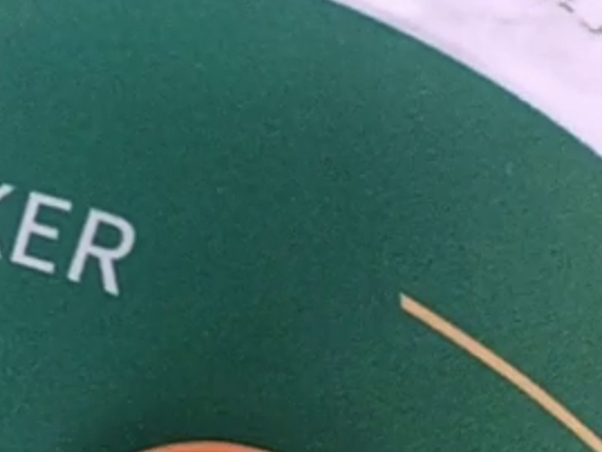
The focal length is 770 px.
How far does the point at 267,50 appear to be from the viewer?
0.365 feet

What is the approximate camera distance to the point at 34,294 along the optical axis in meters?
0.102

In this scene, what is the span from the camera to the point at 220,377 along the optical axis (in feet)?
0.339

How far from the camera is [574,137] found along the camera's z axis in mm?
115

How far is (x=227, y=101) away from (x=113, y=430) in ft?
0.161

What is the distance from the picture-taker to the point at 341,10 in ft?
0.373

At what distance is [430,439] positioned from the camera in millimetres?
105

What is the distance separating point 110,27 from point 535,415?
8.4cm

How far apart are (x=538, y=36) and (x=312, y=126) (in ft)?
0.137

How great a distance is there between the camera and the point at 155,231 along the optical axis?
0.346 ft

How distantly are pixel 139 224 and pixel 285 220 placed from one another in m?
0.020

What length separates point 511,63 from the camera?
11.8cm

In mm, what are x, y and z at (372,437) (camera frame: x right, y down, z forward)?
(10, 29, 104)

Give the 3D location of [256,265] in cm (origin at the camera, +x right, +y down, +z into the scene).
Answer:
(-0.6, 0.5, 10.6)

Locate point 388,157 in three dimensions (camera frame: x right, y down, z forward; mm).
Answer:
(13, -10, 111)

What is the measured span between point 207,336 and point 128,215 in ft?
0.065

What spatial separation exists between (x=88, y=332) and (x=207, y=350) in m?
0.016

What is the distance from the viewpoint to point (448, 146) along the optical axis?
11.2 centimetres
